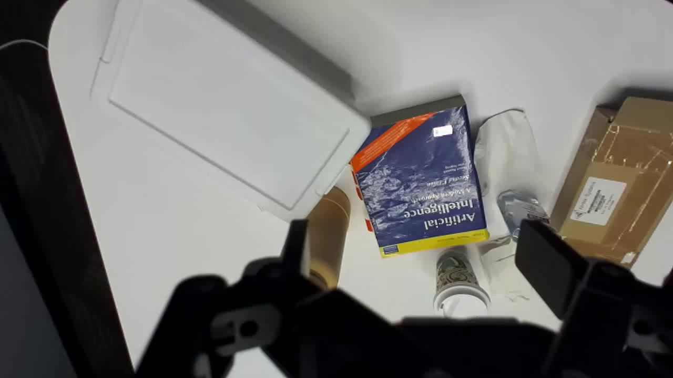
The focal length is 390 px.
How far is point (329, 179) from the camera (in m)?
0.529
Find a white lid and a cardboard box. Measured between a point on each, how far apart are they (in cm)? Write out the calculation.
White lid: at (461, 301), depth ≈ 61.5 cm
Cardboard box: at (615, 196), depth ≈ 57.8 cm
Gap in the image plane ≈ 27.7 cm
Depth gap = 61.5 − 57.8 = 3.7 cm
Total distance = √(gap in the image plane² + depth gap²) = √(27.7² + 3.7²) = 27.9 cm
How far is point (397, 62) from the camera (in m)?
0.558
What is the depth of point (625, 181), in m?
0.565
